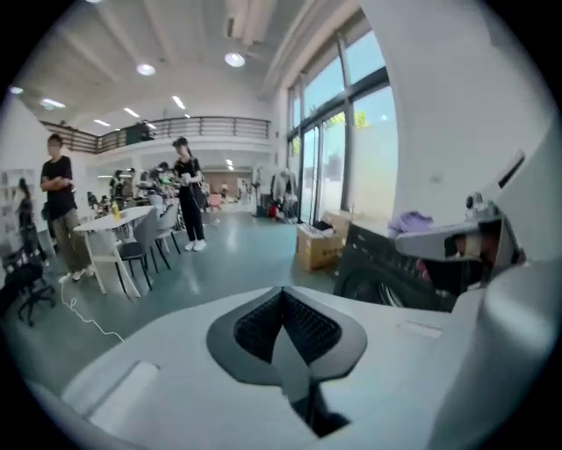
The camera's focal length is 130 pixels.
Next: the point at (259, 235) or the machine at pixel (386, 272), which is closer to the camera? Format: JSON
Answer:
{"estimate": "machine at pixel (386, 272)"}
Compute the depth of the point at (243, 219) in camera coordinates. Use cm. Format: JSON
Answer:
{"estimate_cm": 395.3}
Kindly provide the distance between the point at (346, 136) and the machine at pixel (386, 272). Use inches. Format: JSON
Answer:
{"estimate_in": 83.1}
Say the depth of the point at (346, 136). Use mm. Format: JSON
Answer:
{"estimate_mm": 1727}
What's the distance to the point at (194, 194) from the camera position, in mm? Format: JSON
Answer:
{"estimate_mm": 1759}
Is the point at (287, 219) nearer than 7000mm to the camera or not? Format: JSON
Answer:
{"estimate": true}
